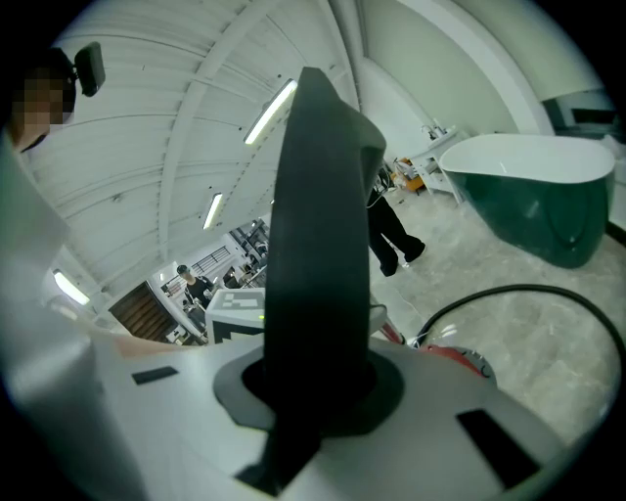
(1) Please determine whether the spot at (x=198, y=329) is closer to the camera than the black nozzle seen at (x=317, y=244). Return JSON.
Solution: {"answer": false}
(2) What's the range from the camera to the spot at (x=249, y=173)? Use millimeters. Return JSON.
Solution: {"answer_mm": 3263}
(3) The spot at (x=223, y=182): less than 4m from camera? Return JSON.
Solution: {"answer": true}
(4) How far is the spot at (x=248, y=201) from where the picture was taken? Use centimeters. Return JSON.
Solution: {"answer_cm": 450.3}
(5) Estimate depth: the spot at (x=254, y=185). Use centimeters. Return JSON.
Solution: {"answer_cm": 393.1}
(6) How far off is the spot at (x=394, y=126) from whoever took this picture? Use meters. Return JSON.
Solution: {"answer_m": 2.337}
